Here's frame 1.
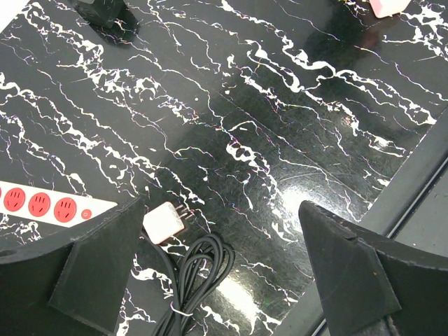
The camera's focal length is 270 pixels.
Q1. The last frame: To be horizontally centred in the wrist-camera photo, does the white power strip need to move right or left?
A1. right

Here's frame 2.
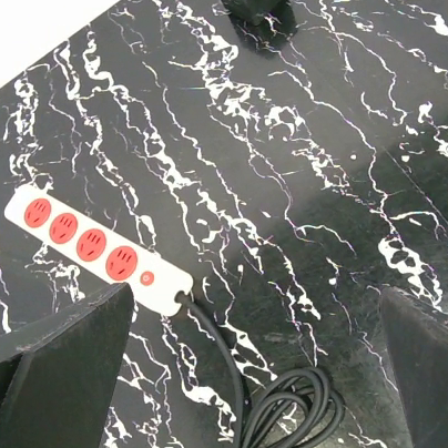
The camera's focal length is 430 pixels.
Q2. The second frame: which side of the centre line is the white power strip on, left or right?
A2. left

